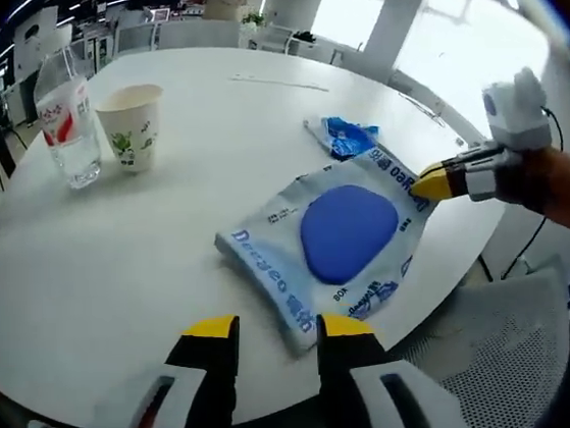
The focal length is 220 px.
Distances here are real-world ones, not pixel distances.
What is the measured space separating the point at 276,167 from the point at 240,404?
23.6 cm

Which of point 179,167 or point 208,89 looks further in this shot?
point 208,89

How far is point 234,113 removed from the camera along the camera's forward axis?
315 mm

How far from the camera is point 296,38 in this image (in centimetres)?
243.8

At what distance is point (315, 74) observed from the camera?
0.688 meters

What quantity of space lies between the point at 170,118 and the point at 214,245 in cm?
23.0

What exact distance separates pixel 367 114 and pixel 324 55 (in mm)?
3283

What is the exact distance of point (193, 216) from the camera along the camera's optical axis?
0.584 feet

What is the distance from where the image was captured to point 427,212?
19.9 cm

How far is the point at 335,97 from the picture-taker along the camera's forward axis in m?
0.535

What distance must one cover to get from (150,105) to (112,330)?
0.608ft

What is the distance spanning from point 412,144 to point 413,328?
0.493m

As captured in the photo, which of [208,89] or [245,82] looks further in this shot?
[245,82]

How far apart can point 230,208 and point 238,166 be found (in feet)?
0.205

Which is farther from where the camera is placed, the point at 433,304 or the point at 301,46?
the point at 301,46

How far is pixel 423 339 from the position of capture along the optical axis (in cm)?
15.4

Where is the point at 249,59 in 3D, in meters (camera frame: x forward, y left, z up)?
(0.642, 0.127, 0.576)

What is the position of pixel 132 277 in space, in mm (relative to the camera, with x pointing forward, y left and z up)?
(128, 116, -47)

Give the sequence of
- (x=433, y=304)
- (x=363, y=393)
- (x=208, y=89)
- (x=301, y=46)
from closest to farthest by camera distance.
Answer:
(x=363, y=393), (x=433, y=304), (x=208, y=89), (x=301, y=46)

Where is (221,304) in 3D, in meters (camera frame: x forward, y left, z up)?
(0.139, 0.045, -0.064)

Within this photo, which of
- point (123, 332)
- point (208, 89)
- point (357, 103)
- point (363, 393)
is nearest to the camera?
point (363, 393)

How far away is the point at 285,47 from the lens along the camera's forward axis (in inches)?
99.12

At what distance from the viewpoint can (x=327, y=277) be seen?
161mm
